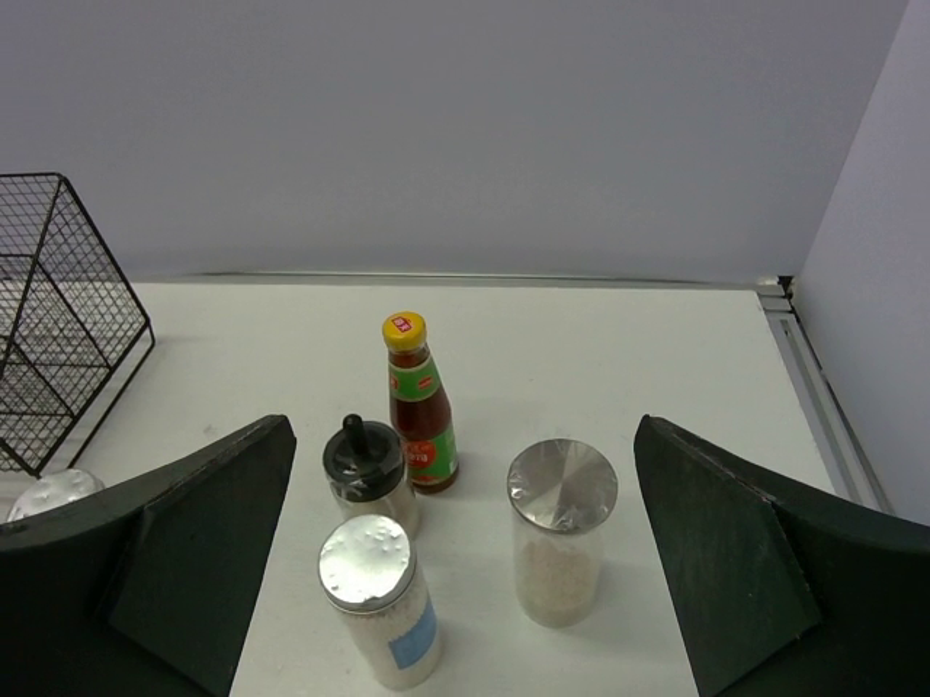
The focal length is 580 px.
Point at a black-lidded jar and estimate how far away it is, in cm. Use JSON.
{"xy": [364, 458], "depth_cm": 43.3}
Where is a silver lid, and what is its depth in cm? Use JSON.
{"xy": [560, 479], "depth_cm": 35.5}
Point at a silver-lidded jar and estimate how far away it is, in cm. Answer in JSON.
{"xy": [372, 580], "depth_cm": 32.6}
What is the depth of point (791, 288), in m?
0.737
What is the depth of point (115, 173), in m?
0.759
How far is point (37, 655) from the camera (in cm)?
6.5
